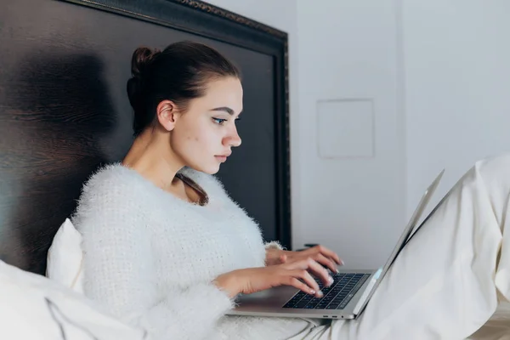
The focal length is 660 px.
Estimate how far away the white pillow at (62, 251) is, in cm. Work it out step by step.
Edge pixels: (68, 218), (68, 287)
Actual size ~ 14.0 cm
Apparent size = 287 - 218 = 69 px
Depth = focal length * actual size / apparent size = 660 * 14.0 / 69 = 133.9 cm
